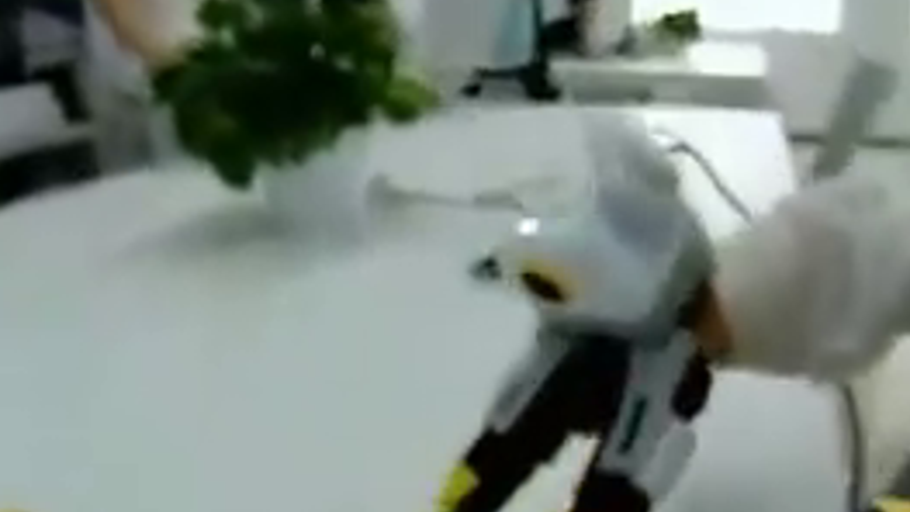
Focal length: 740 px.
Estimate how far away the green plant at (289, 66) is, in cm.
92.0
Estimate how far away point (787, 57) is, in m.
4.79
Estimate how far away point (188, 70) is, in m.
0.85
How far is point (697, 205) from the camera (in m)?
0.98
